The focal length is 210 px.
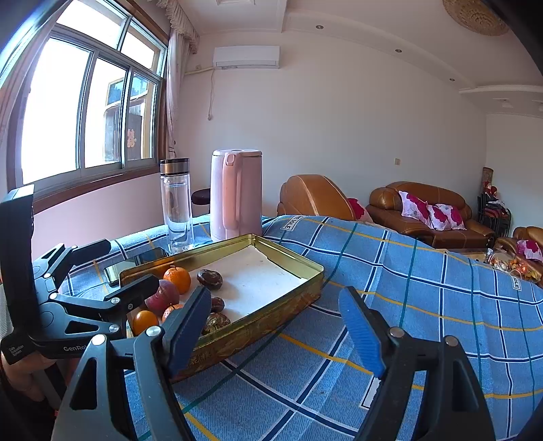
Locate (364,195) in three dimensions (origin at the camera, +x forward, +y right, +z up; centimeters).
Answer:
(259.9, 122.1, 51.5)

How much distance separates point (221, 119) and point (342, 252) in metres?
2.40

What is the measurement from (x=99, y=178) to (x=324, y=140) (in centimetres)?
238.0

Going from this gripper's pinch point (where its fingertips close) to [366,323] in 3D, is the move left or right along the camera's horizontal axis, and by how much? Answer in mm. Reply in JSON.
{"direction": "right", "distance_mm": 41}

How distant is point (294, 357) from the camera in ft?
0.71

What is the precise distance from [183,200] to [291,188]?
1.42 meters

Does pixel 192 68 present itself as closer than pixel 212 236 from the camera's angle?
No

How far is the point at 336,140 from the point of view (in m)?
2.35

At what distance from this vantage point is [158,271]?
0.32 meters

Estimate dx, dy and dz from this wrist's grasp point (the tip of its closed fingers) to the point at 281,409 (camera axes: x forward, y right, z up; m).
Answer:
(0.019, 0.006, -0.134)

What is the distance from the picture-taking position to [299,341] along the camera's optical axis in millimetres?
240

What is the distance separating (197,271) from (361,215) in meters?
1.84

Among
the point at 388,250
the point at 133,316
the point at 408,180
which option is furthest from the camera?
the point at 408,180

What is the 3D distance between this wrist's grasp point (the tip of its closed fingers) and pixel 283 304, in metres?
0.14

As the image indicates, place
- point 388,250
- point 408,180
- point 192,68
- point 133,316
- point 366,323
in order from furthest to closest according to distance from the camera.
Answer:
point 408,180 > point 192,68 > point 388,250 > point 133,316 > point 366,323

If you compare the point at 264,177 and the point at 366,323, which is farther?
the point at 264,177

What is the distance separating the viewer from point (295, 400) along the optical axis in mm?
159

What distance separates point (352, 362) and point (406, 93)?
3.41 meters

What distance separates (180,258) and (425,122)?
3.54 meters

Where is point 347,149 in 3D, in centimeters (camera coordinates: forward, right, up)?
(238.6, 94.0, 107.4)

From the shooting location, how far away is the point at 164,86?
5.327 feet

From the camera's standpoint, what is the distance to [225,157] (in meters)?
0.38

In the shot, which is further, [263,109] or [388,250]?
[263,109]

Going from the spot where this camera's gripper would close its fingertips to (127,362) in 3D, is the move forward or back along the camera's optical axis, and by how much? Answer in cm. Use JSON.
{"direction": "back", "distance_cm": 7.0}

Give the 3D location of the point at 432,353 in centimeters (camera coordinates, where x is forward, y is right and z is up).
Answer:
(5.8, 6.8, -5.1)

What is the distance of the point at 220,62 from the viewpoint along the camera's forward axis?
71.12 inches

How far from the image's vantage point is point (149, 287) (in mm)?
141
